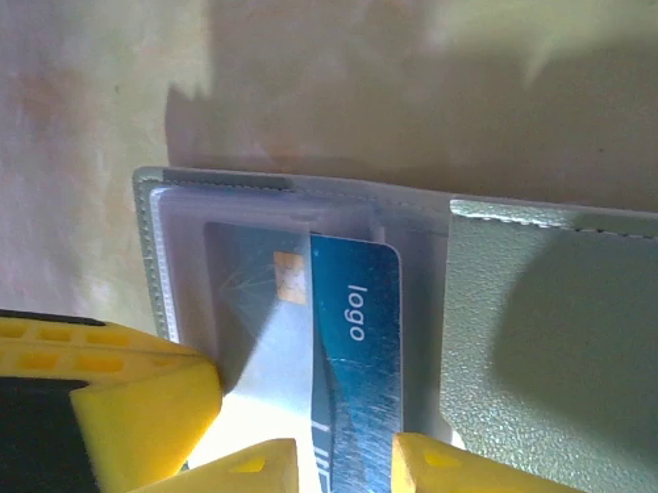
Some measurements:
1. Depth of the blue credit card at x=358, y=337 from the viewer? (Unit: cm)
10.0 cm, roughly.
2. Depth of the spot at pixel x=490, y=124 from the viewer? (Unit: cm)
8.7 cm, roughly.
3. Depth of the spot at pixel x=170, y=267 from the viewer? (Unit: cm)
14.0 cm, roughly.
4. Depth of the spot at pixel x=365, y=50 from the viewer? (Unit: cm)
10.0 cm, roughly.
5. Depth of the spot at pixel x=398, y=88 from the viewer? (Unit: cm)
9.7 cm, roughly.
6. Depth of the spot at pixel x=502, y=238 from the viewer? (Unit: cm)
8.1 cm, roughly.
